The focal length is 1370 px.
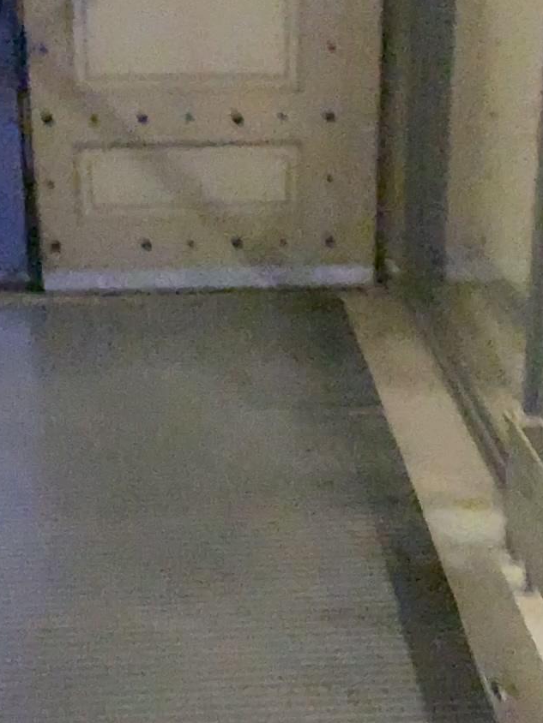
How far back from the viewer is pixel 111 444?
151 inches

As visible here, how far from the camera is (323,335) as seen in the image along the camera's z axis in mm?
4637

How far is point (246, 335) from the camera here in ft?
15.2

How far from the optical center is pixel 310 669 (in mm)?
2794

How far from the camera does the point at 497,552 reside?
3.23 meters

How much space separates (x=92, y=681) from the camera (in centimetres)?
275

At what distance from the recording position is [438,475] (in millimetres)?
3599

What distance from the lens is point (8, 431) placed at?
3.91m

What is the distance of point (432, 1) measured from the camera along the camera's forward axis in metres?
4.91
